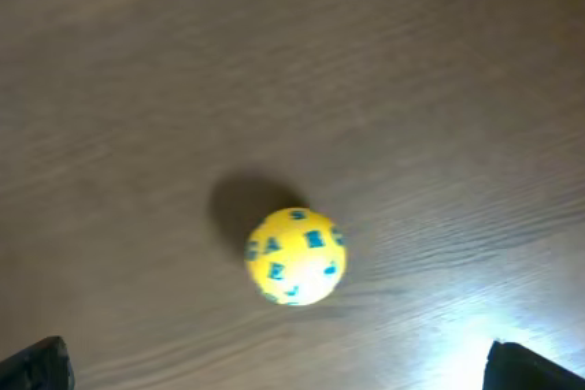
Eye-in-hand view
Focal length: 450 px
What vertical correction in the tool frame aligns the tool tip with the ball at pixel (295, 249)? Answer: Down 7.1 cm.
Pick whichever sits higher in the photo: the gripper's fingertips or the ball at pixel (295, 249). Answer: The ball at pixel (295, 249).
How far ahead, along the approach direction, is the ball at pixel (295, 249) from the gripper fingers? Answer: Approximately 16.5 cm.
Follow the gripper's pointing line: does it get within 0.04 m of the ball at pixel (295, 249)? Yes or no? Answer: no
